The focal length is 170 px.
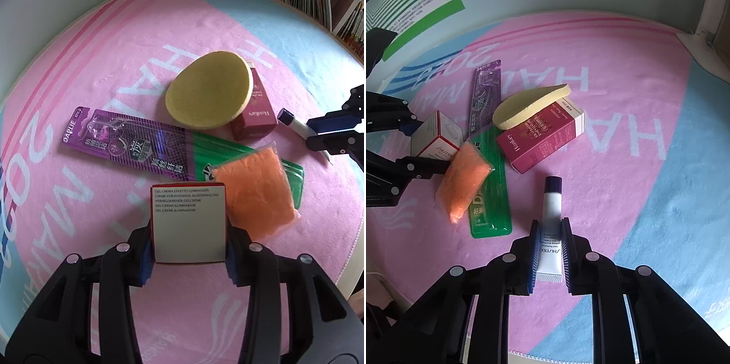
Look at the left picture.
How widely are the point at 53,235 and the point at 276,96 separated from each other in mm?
259

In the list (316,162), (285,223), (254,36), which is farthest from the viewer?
(254,36)

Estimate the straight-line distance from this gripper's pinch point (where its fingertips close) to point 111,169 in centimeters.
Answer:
7.5

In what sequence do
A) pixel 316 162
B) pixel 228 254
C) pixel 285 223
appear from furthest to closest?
1. pixel 316 162
2. pixel 285 223
3. pixel 228 254

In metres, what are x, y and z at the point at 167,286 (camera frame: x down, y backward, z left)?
(0.083, -0.119, 0.012)

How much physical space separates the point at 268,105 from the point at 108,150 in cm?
12.9

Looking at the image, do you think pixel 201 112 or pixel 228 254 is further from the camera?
pixel 201 112

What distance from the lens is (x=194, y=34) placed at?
154mm

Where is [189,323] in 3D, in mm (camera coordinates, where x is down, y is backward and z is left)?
(123, -113, -4)

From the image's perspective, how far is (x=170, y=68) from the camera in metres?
0.145

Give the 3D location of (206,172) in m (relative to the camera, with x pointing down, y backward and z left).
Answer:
(-0.007, -0.126, -0.018)

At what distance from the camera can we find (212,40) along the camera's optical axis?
0.152 m

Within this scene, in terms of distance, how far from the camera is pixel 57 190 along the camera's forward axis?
5.17 inches

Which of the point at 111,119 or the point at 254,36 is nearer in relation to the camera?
the point at 111,119

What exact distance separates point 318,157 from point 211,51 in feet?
0.523

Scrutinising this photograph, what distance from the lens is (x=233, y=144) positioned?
0.421 feet

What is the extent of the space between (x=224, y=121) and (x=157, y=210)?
73mm

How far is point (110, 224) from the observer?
4.98 inches

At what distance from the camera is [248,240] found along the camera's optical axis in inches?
3.24

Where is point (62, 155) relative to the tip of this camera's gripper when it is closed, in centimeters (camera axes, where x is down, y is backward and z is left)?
(-5.3, -0.4, 12.1)

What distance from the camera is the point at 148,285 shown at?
0.119 meters

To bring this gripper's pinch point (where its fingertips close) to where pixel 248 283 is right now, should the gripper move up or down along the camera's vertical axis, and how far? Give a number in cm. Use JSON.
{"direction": "down", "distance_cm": 1.8}

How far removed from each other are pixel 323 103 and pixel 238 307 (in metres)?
0.237

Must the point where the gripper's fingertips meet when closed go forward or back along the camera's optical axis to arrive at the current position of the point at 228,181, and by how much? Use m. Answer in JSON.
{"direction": "back", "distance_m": 0.022}

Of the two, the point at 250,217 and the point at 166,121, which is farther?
the point at 166,121

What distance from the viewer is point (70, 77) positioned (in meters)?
0.151

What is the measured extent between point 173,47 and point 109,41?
0.095 m
